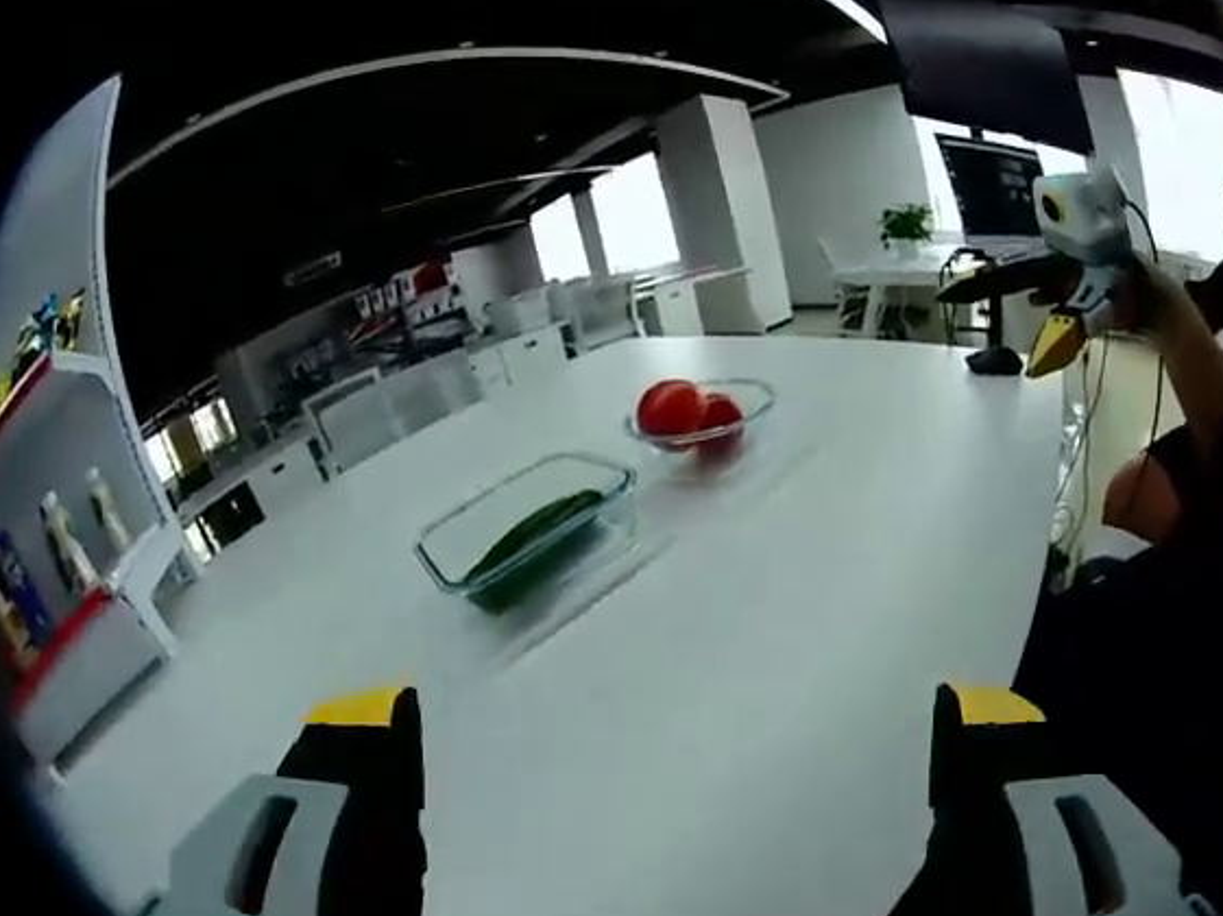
> If this image were shown on a transparent display and viewed from its back, is the tomato seen at [672, 404] to the left or right of the dark monitor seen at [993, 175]?
right
> Going by the picture, should the black mouse be shifted right or left to make it less off-centre?
left
> Does a tool sliding straight from the dark monitor to the tomato seen at [672, 404] move toward the image's left edge?
yes
> Stitching this image onto the right end of a panorama, would the black mouse sit nearer the stitch line than the far edge?
no
